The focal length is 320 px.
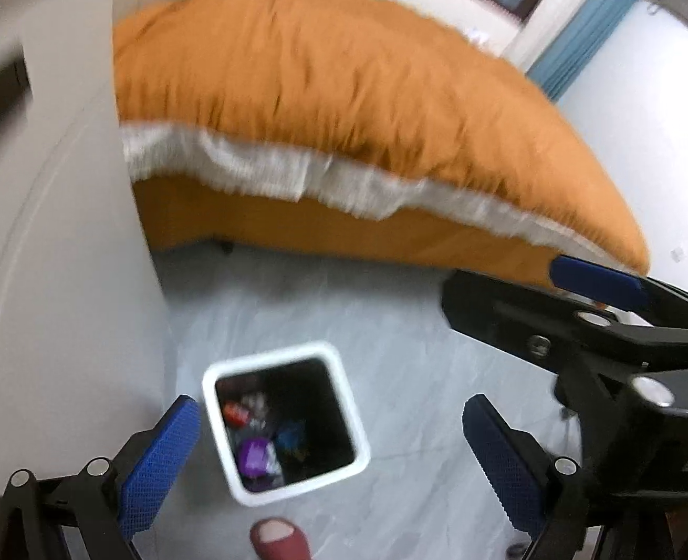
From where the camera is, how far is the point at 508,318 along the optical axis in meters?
0.07

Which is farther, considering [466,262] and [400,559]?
[466,262]

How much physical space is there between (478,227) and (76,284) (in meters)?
0.77

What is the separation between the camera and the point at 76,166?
172 millimetres

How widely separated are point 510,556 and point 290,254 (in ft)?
3.94

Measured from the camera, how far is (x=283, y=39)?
20.35 inches

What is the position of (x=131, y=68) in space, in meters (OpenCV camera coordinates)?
(-0.326, -0.350, 0.347)

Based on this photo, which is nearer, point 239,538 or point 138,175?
point 138,175

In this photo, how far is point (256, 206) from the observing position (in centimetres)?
61.5

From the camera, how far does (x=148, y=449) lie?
0.07m

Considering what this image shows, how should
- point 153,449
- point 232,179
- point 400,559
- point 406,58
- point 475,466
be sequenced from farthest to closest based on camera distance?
point 475,466, point 406,58, point 400,559, point 232,179, point 153,449

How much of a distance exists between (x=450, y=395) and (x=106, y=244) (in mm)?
895

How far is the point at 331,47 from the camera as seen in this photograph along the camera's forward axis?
567 mm

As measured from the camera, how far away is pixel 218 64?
15.94 inches

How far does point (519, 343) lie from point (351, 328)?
805mm

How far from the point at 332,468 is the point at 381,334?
1.495 feet

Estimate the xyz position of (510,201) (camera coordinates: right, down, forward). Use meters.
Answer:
(0.360, -0.176, 0.622)

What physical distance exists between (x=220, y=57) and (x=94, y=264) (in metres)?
0.40

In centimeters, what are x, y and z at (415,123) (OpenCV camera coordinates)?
(12.9, -28.2, 52.4)

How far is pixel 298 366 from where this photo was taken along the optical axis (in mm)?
516

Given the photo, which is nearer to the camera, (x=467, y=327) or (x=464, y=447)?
(x=467, y=327)

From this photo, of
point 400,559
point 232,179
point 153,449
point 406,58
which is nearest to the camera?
point 153,449

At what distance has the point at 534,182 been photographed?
24.57 inches
